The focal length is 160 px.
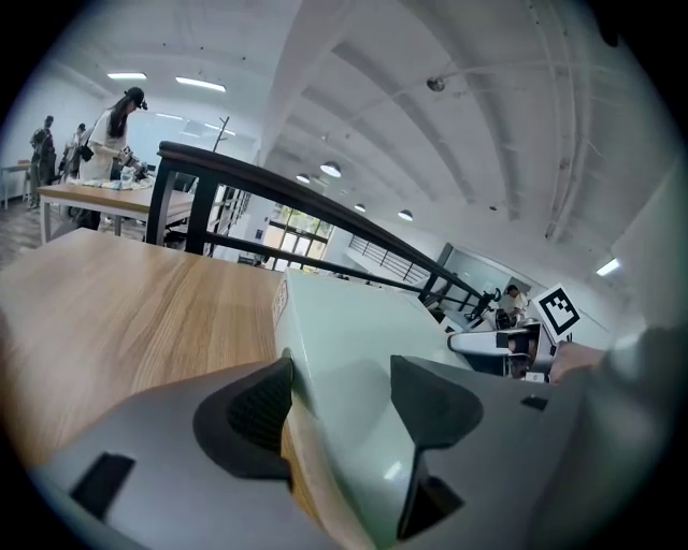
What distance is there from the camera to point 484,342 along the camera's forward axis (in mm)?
160

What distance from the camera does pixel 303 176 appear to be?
5550mm

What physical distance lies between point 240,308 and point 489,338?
383 millimetres

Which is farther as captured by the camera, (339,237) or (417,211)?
(339,237)

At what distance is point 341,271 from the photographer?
752mm

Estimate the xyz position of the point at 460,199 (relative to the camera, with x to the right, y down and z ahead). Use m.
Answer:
(4.030, -2.684, 4.544)

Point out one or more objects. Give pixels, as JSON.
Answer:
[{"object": "box", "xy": [355, 323]}]

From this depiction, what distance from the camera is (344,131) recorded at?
362.1 cm

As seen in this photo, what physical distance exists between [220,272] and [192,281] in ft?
0.272

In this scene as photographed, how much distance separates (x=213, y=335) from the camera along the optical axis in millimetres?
181

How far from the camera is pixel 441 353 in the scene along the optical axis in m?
0.185

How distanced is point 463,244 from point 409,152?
3.544m

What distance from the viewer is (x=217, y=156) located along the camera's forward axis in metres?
0.324

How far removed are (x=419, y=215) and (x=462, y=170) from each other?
2.868m

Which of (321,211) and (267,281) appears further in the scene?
(321,211)

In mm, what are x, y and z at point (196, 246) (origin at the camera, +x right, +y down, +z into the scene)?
(-464, -97, 405)

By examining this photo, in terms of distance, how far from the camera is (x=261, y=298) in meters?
0.319

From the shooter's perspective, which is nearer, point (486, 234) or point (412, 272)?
point (486, 234)
